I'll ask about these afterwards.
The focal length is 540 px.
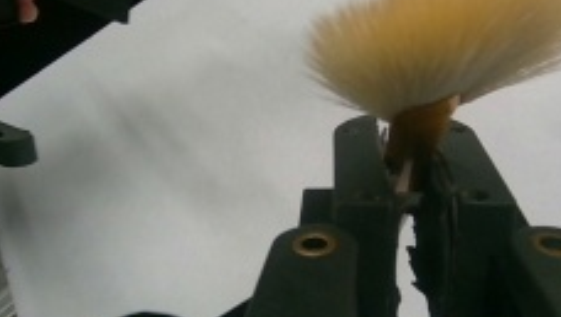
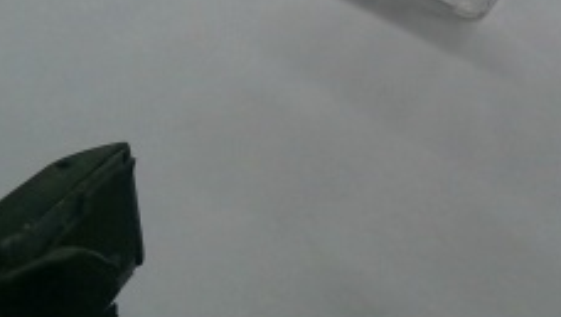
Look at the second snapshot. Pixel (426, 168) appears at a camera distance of 19.7 cm.
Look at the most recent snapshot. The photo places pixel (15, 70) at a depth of 24.1 cm.
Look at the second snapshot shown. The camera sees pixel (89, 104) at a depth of 22.8 cm.
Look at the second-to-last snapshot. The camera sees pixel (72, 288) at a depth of 32.5 cm.
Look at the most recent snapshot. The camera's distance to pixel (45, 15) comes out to 25.1 cm.
